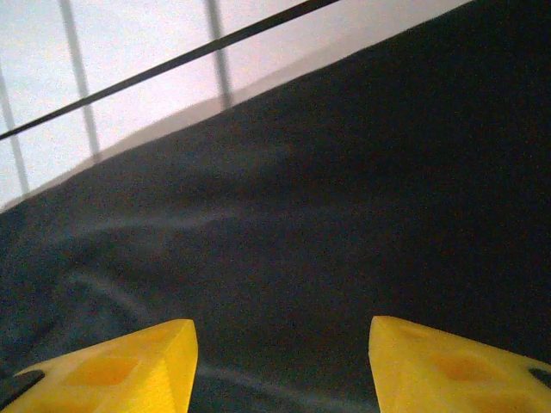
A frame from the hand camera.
further back: the surface at (176, 48) or the surface at (514, 217) = the surface at (176, 48)
the surface at (260, 264) / the surface at (334, 257) distance = 0.033m
the surface at (417, 133) depth estimate = 0.099m
